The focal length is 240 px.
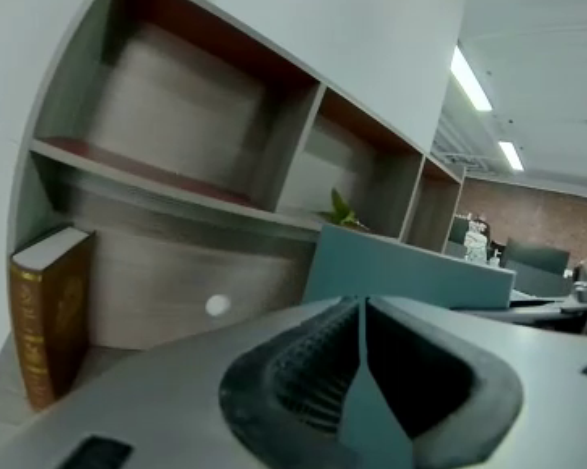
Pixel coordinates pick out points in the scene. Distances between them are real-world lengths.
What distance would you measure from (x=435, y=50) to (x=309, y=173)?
0.647m

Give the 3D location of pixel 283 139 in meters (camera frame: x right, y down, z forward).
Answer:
(-0.020, -0.148, 0.370)

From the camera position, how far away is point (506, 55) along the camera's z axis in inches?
49.74

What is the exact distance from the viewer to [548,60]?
100.7cm

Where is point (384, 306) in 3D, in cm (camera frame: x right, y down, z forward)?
(3.7, 3.2, 10.1)

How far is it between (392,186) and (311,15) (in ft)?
1.429

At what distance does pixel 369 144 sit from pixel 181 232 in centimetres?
45.7

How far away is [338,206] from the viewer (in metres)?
0.503

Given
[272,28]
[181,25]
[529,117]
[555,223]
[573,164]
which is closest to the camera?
[181,25]

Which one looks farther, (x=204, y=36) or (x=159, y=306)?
(x=159, y=306)

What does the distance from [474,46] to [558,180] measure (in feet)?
11.833

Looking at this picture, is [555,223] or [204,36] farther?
[555,223]

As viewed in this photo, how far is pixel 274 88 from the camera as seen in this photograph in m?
0.404

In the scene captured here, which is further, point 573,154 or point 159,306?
point 573,154

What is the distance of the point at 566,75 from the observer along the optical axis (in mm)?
1003

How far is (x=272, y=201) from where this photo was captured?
0.360 metres

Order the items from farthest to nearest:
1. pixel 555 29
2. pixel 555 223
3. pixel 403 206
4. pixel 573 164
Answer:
pixel 555 223
pixel 573 164
pixel 555 29
pixel 403 206

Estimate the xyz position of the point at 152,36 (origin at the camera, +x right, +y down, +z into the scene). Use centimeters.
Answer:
(-24.0, -28.4, 29.0)

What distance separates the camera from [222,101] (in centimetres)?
38.0

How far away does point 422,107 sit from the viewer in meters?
0.617

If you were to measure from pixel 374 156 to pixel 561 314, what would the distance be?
540mm

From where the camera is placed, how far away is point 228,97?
382 mm

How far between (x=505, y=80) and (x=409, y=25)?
7.742 ft
